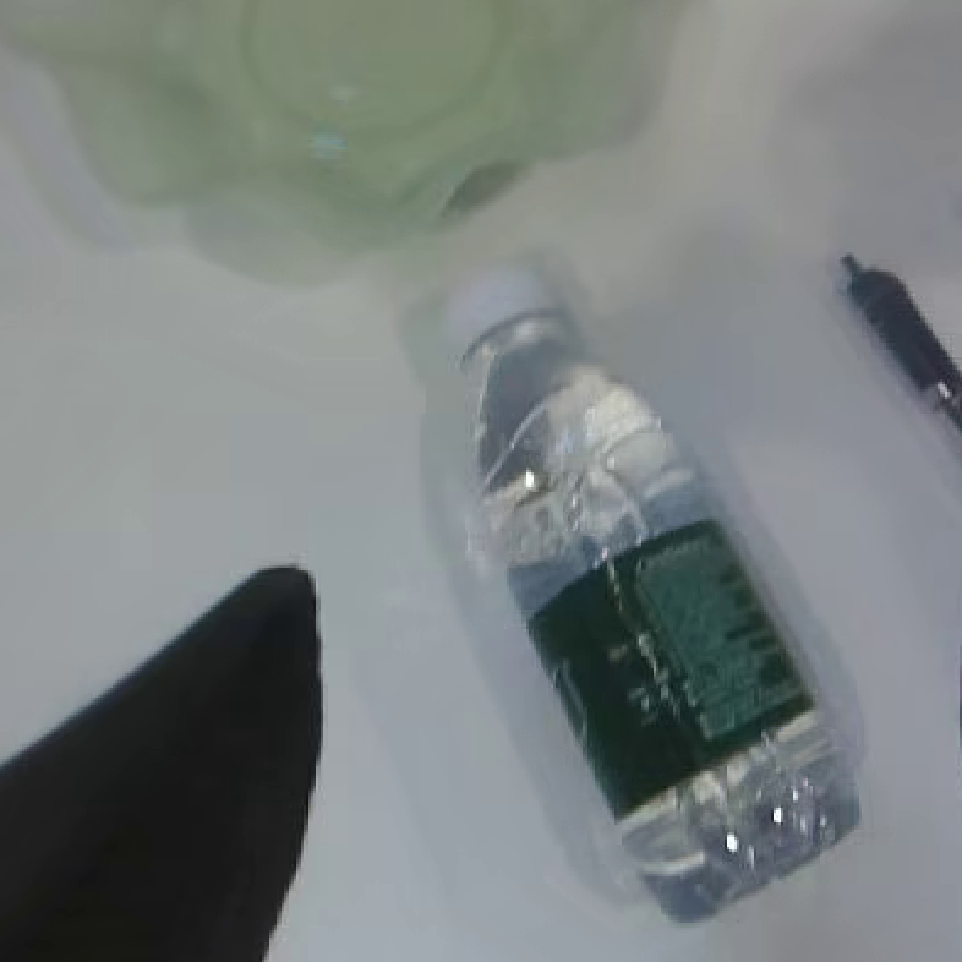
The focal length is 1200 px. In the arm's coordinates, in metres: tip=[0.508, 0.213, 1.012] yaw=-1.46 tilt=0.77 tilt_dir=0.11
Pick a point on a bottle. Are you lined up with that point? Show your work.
Bottle: pixel (701, 728)
Where the gripper would land if lowered straight down: (628, 770)
Error right in the picture: about 0.017 m
Error up in the picture: about 0.009 m
Picture right, in the arm's axes = (cos(yaw), sin(yaw)) = (cos(-1.46), sin(-1.46)) = (0.111, -0.994)
Picture up, in the arm's axes = (-sin(yaw), cos(yaw)) = (0.994, 0.111)
Move = error right * picture right + error up * picture up = 0.017 * (0.111, -0.994) + 0.009 * (0.994, 0.111) = (0.011, -0.016) m
Target = tip + move = (0.508, 0.213) + (0.011, -0.016) = (0.519, 0.197) m
Distance to move = sqrt(0.011^2 + (-0.016)^2) = 0.019 m
Lined up (within 0.02 m)? 0.019 < 0.02, so yes
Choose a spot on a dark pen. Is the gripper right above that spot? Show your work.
Dark pen: pixel (879, 294)
Where the gripper would land if lowered straight down: (628, 770)
Error right in the picture: about 0.080 m
Error up in the picture: about 0.146 m
Picture right, in the arm's axes = (cos(yaw), sin(yaw)) = (cos(-1.46), sin(-1.46)) = (0.111, -0.994)
Picture up, in the arm's axes = (-sin(yaw), cos(yaw)) = (0.994, 0.111)
Move = error right * picture right + error up * picture up = 0.080 * (0.111, -0.994) + 0.146 * (0.994, 0.111) = (0.154, -0.063) m
Target = tip + move = (0.508, 0.213) + (0.154, -0.063) = (0.662, 0.150) m
Distance to move = sqrt(0.154^2 + (-0.063)^2) = 0.166 m
Lined up (within 0.02 m)? 0.166 >= 0.02, so no
